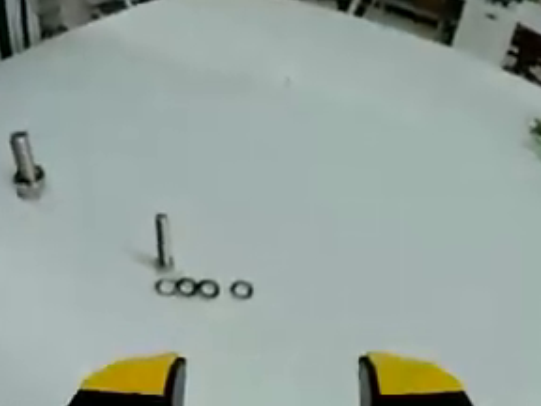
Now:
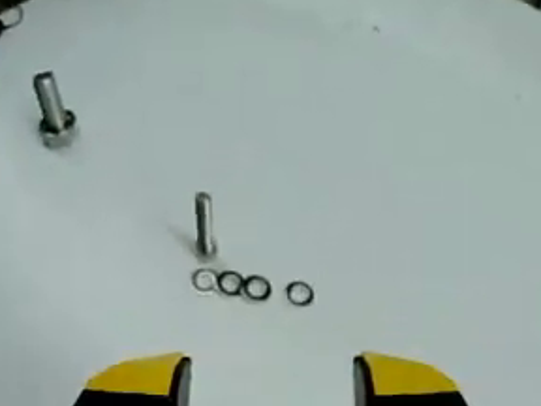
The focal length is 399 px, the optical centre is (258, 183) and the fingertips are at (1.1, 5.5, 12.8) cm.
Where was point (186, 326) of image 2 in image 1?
[155, 324]
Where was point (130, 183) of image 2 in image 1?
[96, 220]
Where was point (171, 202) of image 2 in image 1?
[132, 231]
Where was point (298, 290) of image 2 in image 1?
[241, 287]
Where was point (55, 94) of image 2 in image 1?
[28, 151]
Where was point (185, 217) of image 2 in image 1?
[145, 239]
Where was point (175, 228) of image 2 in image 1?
[137, 251]
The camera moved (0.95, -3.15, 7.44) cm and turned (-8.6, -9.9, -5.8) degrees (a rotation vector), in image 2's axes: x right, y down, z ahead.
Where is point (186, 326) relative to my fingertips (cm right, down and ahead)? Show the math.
Match in image 1: (155, 324)
Lens distortion: large, but it has little effect on this depth
Without the rotation = (155, 324) rotated by (8.6, 9.9, 5.8) degrees = (219, 249)
Parallax in y = 249 - 326 = -77 px
Pixels from centre = 249 - 183 = 66 px
Depth = (focal length * move down - pixels from centre * move ahead) / parallax = (399 * (-3.15) - 66 * 7.44) / (-77) = (-1256.85 - 491.04) / (-77) = -1747.89 / (-77) = 22.7 cm
Right of the camera: about -4.3 cm
Down from the camera: about 8.6 cm
From the fingertips = (right, down, depth) - fingertips = (-4.3, 8.6, 22.7) - (1.1, 5.5, 12.8) = (-5.4, 3.1, 9.9) cm
Would the fingertips close on that exact spot? no
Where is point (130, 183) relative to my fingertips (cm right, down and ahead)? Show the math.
Match in image 1: (96, 220)
Lens distortion: too large to triangulate
Estimated depth: about 29.5 cm
Right of the camera: about -9.8 cm
Down from the camera: about 0.0 cm
From the fingertips = (right, down, depth) - fingertips = (-9.8, 0.0, 29.5) - (1.1, 5.5, 12.8) = (-10.9, -5.5, 16.7) cm
Would the fingertips close on that exact spot? no
